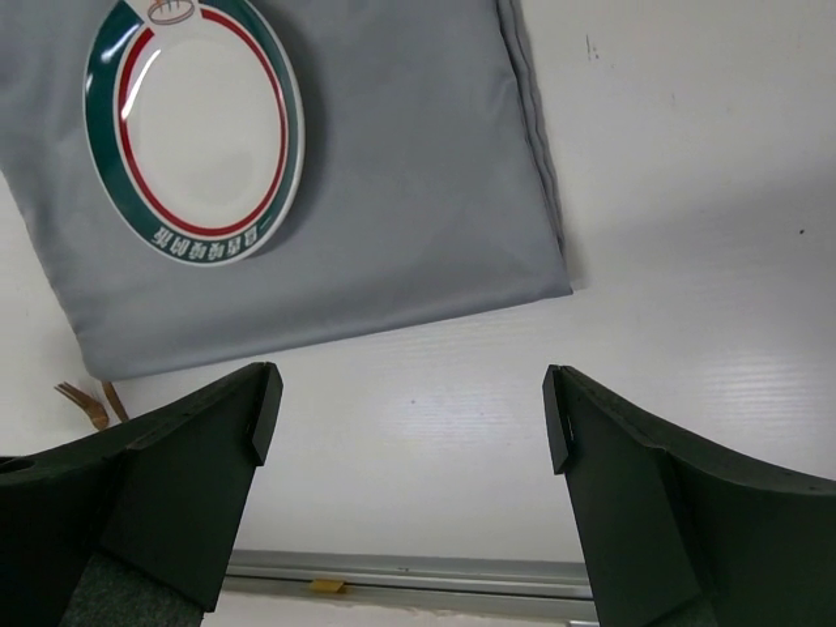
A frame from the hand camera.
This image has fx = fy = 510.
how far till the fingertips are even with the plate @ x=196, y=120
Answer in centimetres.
Approx. 27.2 centimetres.
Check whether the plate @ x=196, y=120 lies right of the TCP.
No.
